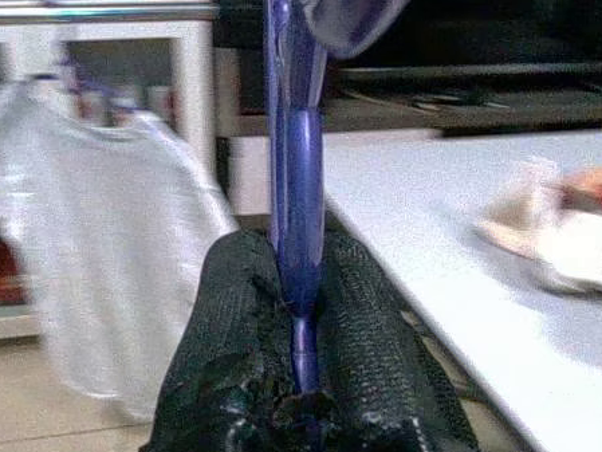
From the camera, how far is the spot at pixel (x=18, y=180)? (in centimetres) Approximately 70.4 cm
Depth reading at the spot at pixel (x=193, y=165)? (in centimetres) Approximately 58.4 cm
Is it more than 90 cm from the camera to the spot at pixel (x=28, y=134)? No
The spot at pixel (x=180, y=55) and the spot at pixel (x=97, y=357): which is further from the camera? The spot at pixel (x=180, y=55)
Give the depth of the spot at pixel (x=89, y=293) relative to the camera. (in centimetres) Approximately 78.7 cm
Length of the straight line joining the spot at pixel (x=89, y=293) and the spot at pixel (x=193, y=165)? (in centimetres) Approximately 32.8 cm
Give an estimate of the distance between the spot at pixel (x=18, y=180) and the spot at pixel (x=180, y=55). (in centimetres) Approximately 48.3 cm
